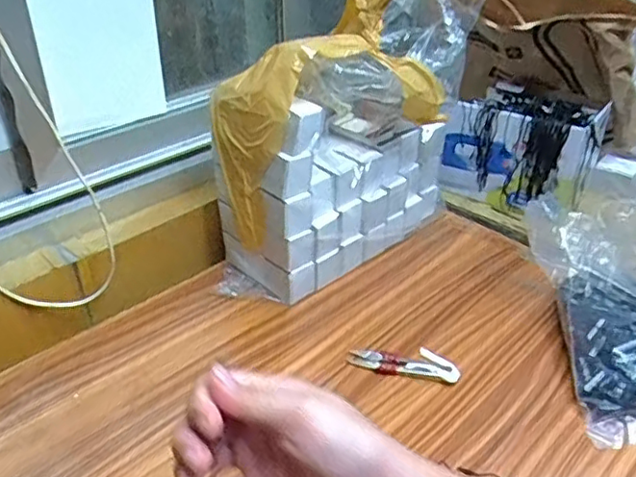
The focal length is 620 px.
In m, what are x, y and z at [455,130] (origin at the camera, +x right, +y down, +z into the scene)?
(0.185, -0.145, 0.835)

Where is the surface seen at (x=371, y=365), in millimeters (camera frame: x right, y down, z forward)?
(53, 126, 615)

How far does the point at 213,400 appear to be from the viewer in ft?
0.986

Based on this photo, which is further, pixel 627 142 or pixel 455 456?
pixel 627 142

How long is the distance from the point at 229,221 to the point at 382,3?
290 mm

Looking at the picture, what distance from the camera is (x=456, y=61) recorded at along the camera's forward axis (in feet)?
2.346

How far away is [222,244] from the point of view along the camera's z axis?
0.770 m

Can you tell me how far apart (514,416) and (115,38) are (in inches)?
21.88

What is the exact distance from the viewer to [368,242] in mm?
752

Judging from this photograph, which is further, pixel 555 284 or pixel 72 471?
pixel 555 284

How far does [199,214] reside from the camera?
2.441 ft

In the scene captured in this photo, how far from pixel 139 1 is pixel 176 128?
0.150m

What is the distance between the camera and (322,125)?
24.43 inches

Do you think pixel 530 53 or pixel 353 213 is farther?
pixel 530 53

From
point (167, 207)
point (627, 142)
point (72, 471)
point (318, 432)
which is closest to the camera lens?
point (318, 432)

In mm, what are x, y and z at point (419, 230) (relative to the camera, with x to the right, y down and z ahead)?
(134, -11, 817)

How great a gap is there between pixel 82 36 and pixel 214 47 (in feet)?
0.974

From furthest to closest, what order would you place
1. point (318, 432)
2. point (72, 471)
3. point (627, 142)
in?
point (627, 142) > point (72, 471) > point (318, 432)

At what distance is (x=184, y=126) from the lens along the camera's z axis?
2.465 feet

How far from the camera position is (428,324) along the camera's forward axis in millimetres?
673

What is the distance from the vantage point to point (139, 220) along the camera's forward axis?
0.725m

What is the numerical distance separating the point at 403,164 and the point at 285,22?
261 mm

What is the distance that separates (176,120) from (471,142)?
38.5cm
